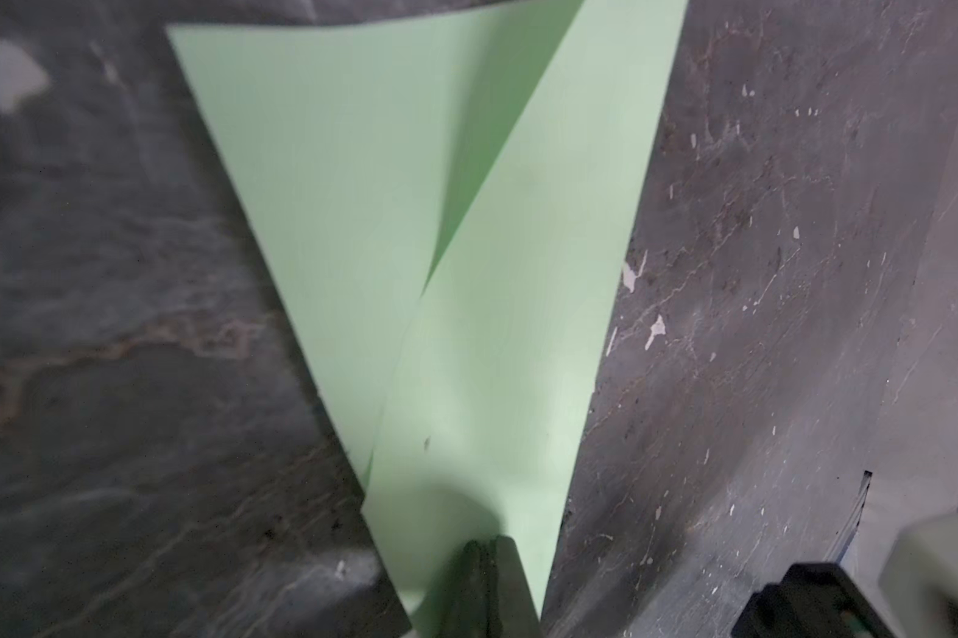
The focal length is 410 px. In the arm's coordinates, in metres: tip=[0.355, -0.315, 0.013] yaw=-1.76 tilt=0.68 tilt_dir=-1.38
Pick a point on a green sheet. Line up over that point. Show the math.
Green sheet: pixel (435, 150)
Where the gripper would land: (475, 558)
Gap right in the image ≈ -0.011 m
Gap up in the image ≈ 0.082 m
Image right, in the arm's axes = (cos(yaw), sin(yaw)) = (cos(-1.76), sin(-1.76)) = (-0.188, -0.982)
Image up, in the arm's axes = (-sin(yaw), cos(yaw)) = (0.982, -0.188)
Move = gap right × image right + gap up × image up = -0.011 × (-0.188, -0.982) + 0.082 × (0.982, -0.188) = (0.083, -0.005) m
New position = tip + move = (0.355, -0.315) + (0.083, -0.005) = (0.438, -0.320) m
Distance to move = √(0.083² + (-0.005)²) = 0.083 m
Lined up before the move (within 0.02 m)? 0.083 ≥ 0.02, so no
